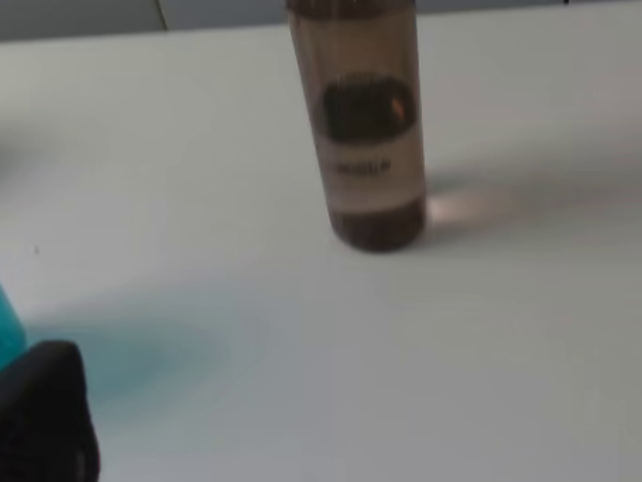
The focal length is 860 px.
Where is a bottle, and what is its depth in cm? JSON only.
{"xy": [352, 0], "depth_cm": 40.6}
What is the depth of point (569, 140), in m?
0.581
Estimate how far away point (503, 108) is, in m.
0.609
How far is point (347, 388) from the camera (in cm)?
45.4
